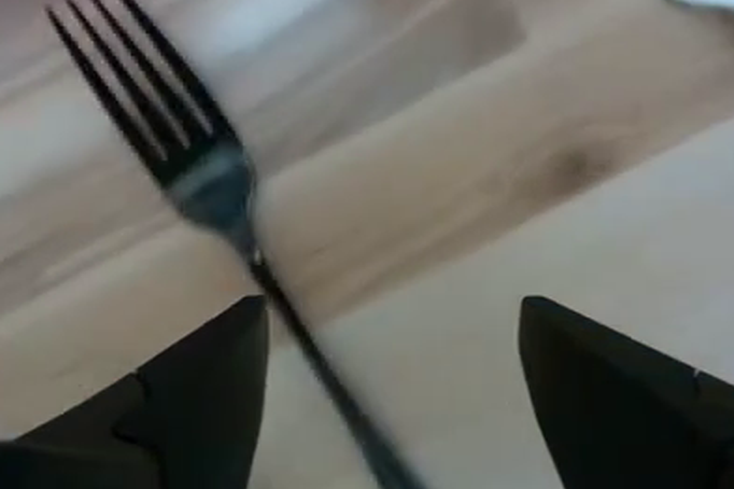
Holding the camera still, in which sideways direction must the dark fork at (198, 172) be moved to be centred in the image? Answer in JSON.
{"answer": "right"}
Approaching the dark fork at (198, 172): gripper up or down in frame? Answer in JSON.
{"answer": "up"}
